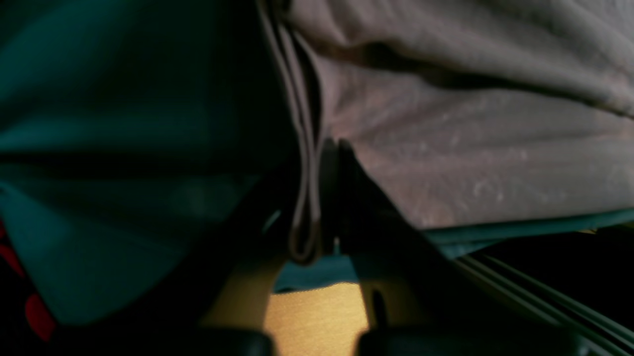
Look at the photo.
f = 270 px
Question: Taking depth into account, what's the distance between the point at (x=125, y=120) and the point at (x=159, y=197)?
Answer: ~3.3 centimetres.

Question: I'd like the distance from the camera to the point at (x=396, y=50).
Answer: ~12.8 centimetres.

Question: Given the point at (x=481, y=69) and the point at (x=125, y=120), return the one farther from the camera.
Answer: The point at (x=481, y=69).

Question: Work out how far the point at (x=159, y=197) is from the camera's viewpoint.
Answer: ~11.3 centimetres.

